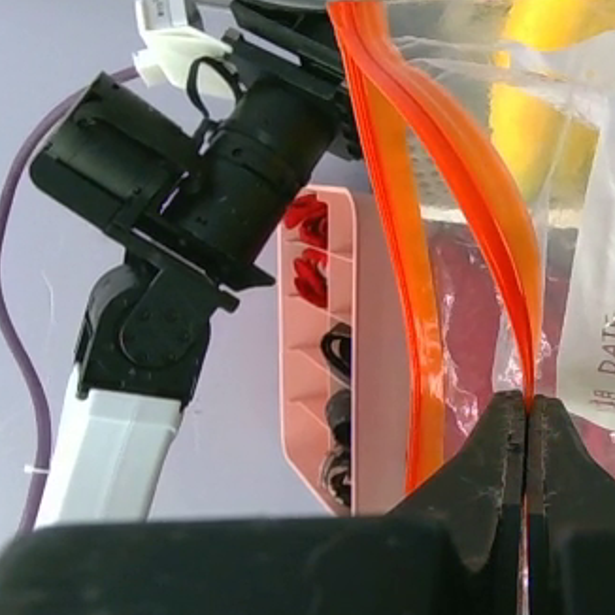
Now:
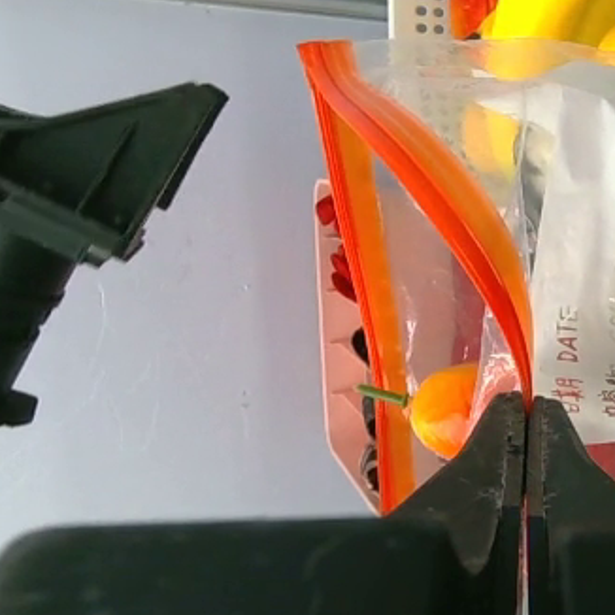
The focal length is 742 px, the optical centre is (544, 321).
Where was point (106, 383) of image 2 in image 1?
[50, 387]
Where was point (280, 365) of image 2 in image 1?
[235, 371]
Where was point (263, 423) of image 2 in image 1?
[215, 431]
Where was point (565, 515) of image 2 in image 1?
on the gripper
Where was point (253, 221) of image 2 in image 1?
hidden
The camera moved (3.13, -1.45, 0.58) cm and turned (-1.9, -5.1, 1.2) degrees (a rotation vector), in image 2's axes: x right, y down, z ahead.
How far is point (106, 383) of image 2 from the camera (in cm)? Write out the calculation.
In image 1: (50, 387)
Lens distortion: too large to triangulate
Depth by eye ~ 74.4 cm
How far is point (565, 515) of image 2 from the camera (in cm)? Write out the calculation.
In image 1: it moves with the camera, so can't triangulate
Depth by eye ~ 8.4 cm
